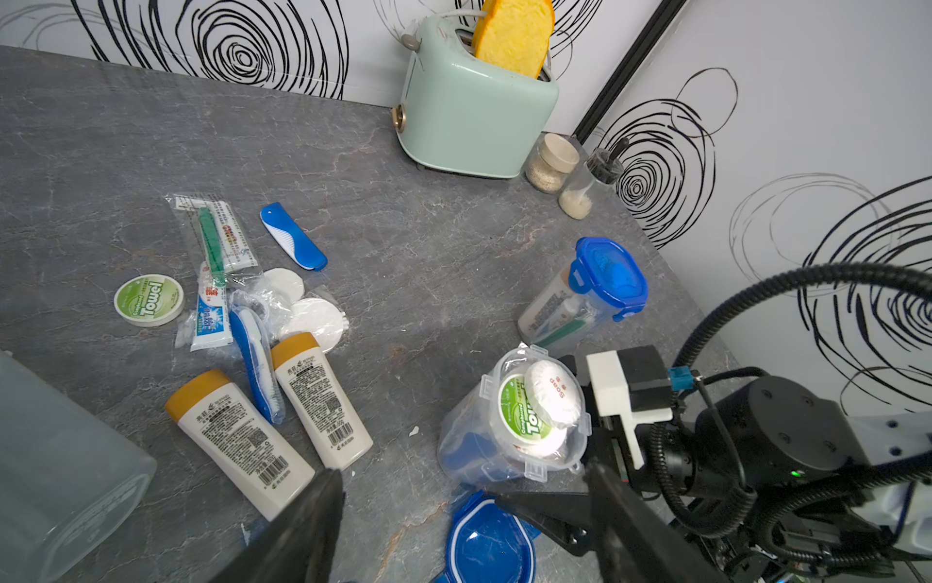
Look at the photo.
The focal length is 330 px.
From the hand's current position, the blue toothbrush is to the left.
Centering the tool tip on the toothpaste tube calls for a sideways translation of 22.1 centimetres to the left.
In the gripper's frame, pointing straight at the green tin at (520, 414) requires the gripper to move down.
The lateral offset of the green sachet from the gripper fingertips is 24.3 centimetres to the left.
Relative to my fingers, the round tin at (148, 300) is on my left.
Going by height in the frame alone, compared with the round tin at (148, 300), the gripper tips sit lower.
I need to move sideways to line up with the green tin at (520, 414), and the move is 3.9 centimetres to the right.
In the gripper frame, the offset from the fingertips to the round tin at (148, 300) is 27.5 centimetres to the left, 4.4 centimetres down and 19.0 centimetres forward.
